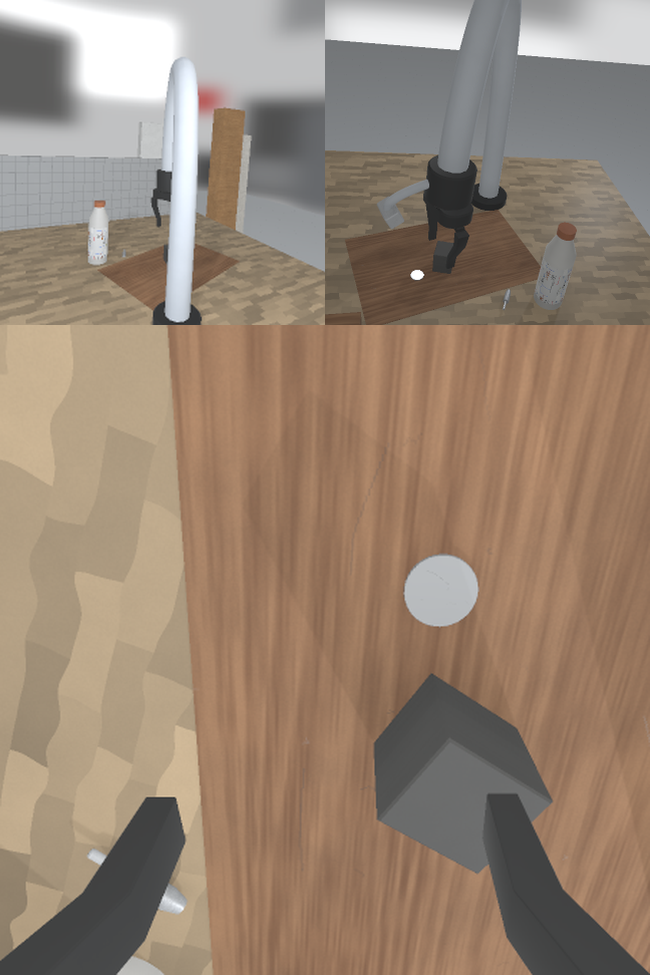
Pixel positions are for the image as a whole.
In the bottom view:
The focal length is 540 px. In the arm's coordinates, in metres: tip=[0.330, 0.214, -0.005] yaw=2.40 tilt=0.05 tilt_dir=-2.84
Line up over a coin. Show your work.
Coin: at (441, 589)
Where the gripper would land: (341, 668)
Gap right in the image: about 0.032 m
Gap up in the image: about 0.028 m
Image right, in the arm's axes = (cos(yaw), sin(yaw)) = (cos(2.40), sin(2.40)) = (-0.737, 0.675)
Image up, in the arm's axes = (-sin(yaw), cos(yaw)) = (-0.675, -0.737)
Move = gap right * image right + gap up * image up = 0.032 * (-0.737, 0.675) + 0.028 * (-0.675, -0.737) = (-0.042, 0.001) m
New position = tip + move = (0.330, 0.214) + (-0.042, 0.001) = (0.288, 0.215) m
Distance to move = sqrt((-0.042)^2 + 0.001^2) = 0.042 m
Lined up already (within 0.02 m)? 0.042 >= 0.02, so no
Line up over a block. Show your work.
Block: at (451, 771)
Where the gripper would land: (341, 668)
Gap right in the image: about 0.032 m
Gap up in the image: about -0.013 m
Image right, in the arm's axes = (cos(yaw), sin(yaw)) = (cos(2.40), sin(2.40)) = (-0.737, 0.675)
Image up, in the arm's axes = (-sin(yaw), cos(yaw)) = (-0.675, -0.737)
Move = gap right * image right + gap up * image up = 0.032 * (-0.737, 0.675) + (-0.013) * (-0.675, -0.737) = (-0.015, 0.031) m
New position = tip + move = (0.330, 0.214) + (-0.015, 0.031) = (0.315, 0.245) m
Distance to move = sqrt((-0.015)^2 + 0.031^2) = 0.034 m
Lined up already (within 0.02 m)? 0.034 >= 0.02, so no
